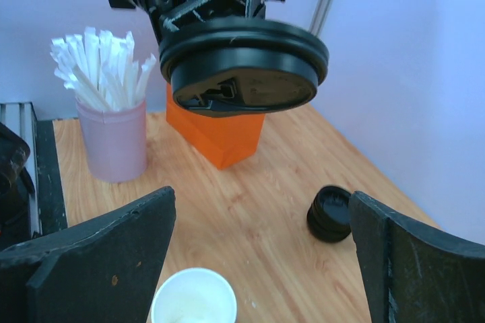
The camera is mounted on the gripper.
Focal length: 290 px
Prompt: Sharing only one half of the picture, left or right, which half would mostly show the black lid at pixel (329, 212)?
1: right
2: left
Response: 1

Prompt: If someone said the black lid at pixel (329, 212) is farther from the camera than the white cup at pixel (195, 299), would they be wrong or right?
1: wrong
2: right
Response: 2

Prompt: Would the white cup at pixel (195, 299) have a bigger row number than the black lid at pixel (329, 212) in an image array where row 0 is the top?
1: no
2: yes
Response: 2

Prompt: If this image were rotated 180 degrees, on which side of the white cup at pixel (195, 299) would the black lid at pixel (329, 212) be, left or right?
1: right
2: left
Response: 2

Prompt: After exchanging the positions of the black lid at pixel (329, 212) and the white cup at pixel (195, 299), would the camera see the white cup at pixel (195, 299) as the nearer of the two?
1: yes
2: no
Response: 2

